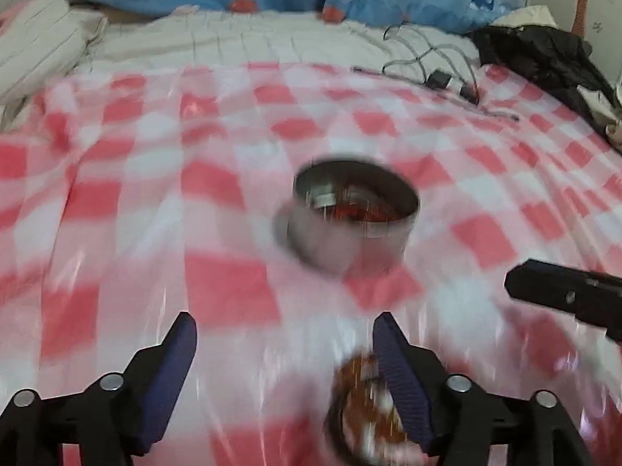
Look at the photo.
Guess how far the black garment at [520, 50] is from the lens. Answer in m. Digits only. 0.569
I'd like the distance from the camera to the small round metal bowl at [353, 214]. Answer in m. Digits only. 0.279
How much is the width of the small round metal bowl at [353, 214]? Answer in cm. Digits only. 8.4
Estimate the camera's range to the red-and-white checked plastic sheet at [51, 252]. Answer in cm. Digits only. 18.9
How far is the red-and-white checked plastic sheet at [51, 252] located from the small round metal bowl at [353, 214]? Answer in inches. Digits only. 9.6
